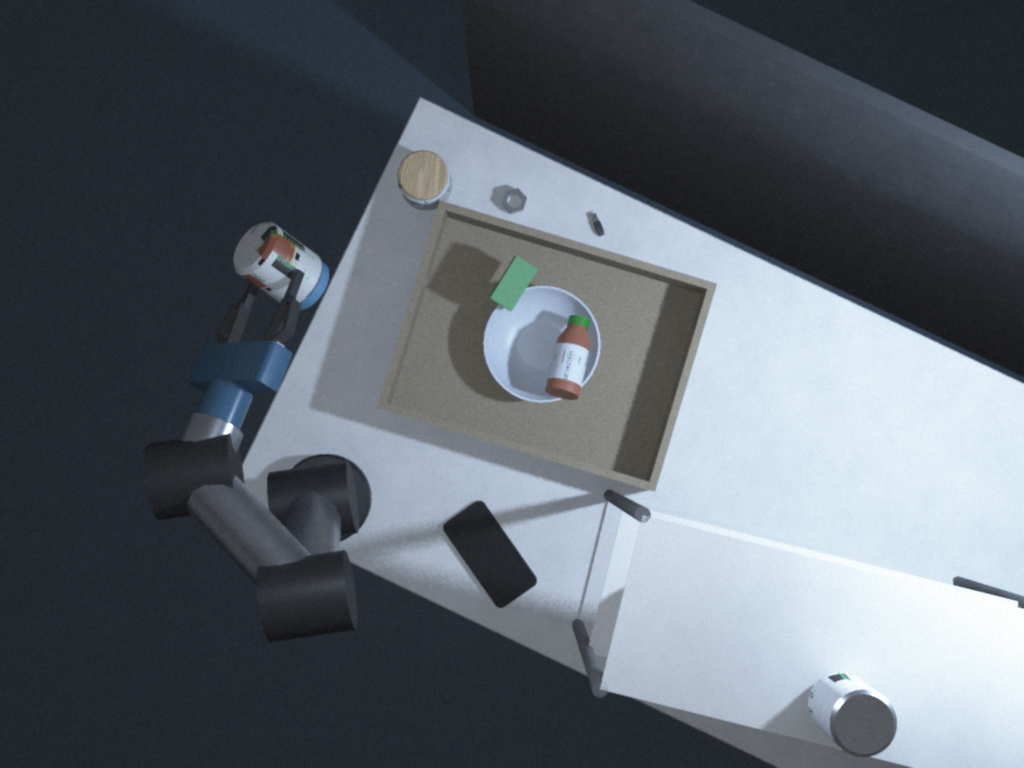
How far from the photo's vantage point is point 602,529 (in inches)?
88.24

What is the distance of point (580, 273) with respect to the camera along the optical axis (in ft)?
7.405

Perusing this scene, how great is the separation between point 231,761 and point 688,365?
4.628 feet

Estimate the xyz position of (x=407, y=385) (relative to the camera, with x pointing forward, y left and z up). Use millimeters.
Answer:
(2252, 149, -2)

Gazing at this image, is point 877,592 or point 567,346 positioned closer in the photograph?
point 877,592

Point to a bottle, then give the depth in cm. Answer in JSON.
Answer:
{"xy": [569, 360], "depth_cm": 216.8}

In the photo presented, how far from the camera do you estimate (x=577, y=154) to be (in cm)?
300.6

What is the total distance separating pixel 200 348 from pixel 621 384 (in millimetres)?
1145

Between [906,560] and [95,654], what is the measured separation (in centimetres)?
162.8

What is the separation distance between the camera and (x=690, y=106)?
7.454 ft

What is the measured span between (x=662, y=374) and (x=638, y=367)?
3.6cm

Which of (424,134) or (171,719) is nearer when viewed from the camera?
(424,134)

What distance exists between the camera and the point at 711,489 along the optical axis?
7.379 feet

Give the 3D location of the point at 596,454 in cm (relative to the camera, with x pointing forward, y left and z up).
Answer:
(224.8, -12.0, -10.0)

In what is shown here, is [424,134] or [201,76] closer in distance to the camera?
[424,134]

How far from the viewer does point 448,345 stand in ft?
7.394

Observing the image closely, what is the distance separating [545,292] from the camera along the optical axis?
2.221 meters

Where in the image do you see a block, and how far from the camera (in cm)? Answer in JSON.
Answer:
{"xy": [513, 283], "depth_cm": 217.6}

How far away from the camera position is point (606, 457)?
2.248m
